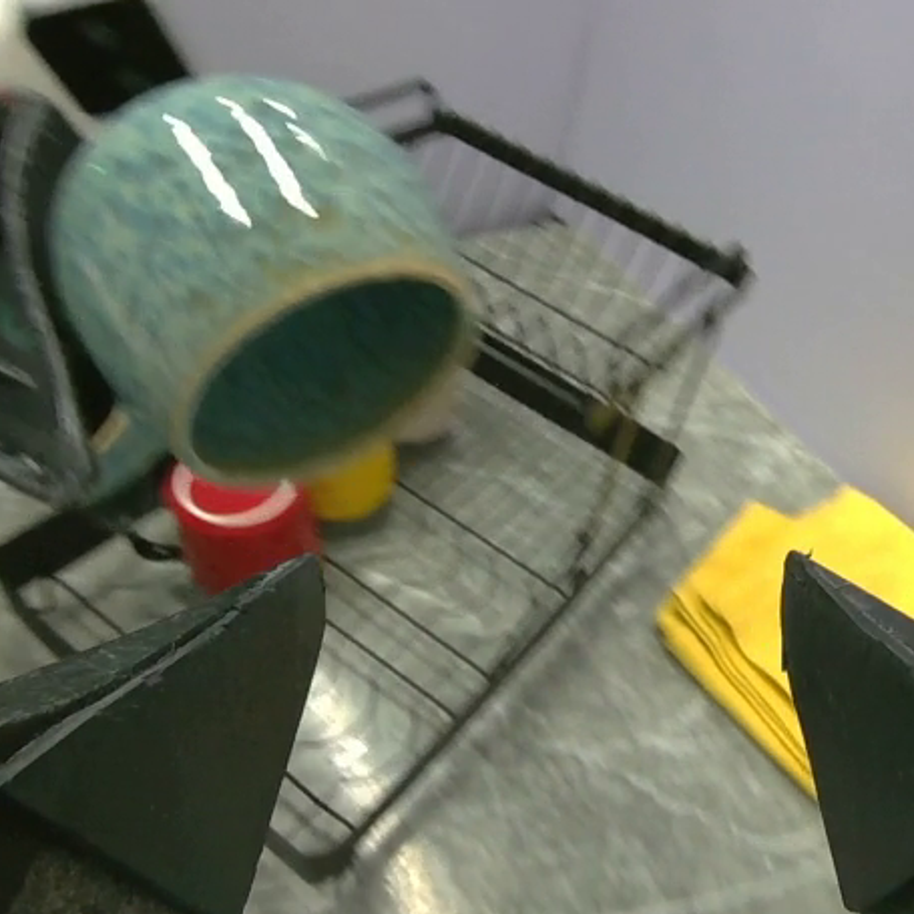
closer one (the plain teal cup @ (x=264, y=286), the red cup @ (x=236, y=531)):
the plain teal cup
required jaw opening for the plain teal cup @ (x=264, y=286):
0.10 m
3D dist the yellow cup @ (x=348, y=493) to the plain teal cup @ (x=264, y=286):
0.41 m
